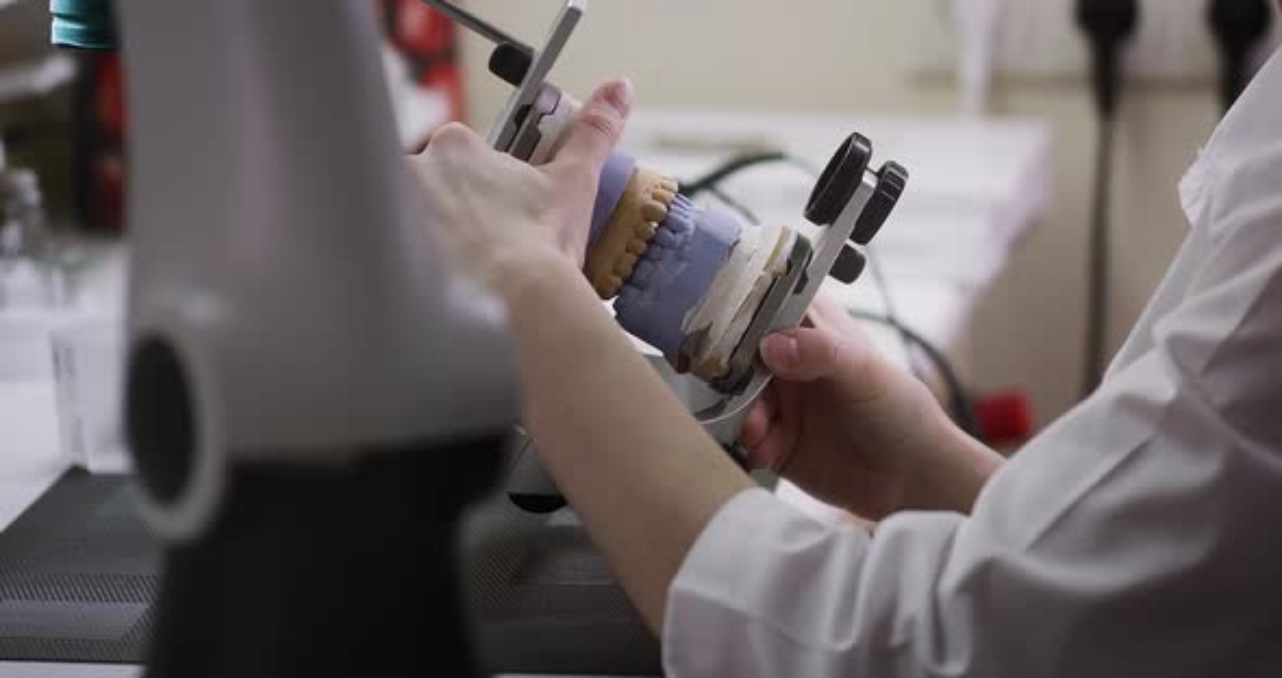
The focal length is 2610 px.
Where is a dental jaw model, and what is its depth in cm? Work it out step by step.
Pixel: (679, 268)
Edges: (600, 185), (744, 333)
Apparent span = √((744 − 600)² + (333 − 185)²) = 206 px
Actual span ≈ 8.3 cm
Depth = focal length × actual span ÷ apparent span = 2610 × 8.3 ÷ 206 = 105.2 cm
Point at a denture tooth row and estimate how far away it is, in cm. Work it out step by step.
Pixel: (631, 231)
Edges: (598, 294), (661, 177)
Apparent span = √((661 − 598)² + (294 − 177)²) = 133 px
Actual span ≈ 5.3 cm
Depth = focal length × actual span ÷ apparent span = 2610 × 5.3 ÷ 133 = 104.0 cm
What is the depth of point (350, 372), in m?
0.693
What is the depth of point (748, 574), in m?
0.920
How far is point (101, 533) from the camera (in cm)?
114.7
